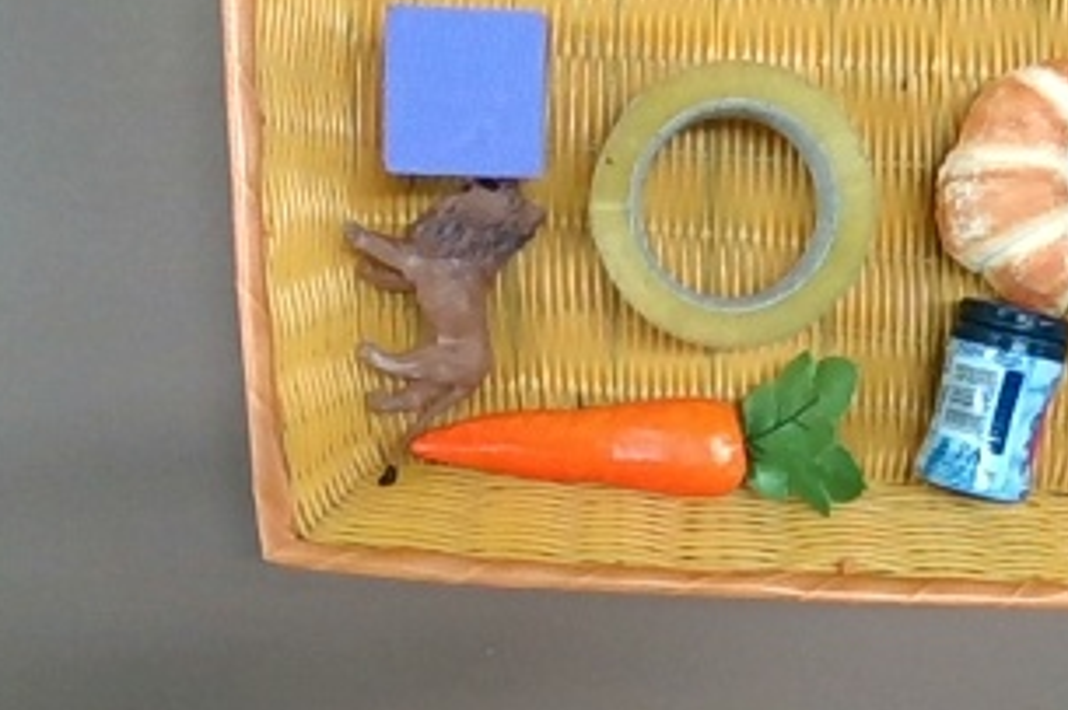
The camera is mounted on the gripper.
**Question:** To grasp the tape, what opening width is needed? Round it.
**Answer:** 4 inches

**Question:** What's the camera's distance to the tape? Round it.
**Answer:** 21 inches

